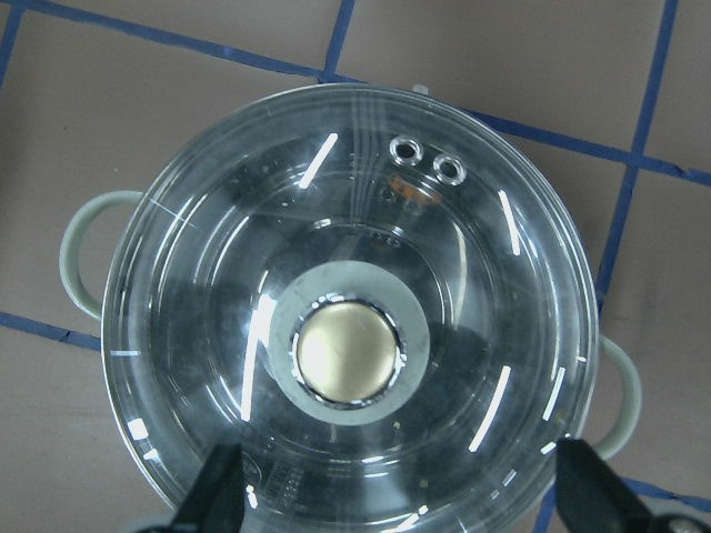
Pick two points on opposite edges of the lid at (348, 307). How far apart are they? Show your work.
Actual span ≈ 23.8 cm
Opposite edges: (103, 310), (593, 306)
Apparent span = √((593 − 103)² + (310 − 306)²) = 490 px
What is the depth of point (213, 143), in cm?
25.4
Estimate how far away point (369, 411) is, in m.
0.213
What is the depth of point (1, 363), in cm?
38.5
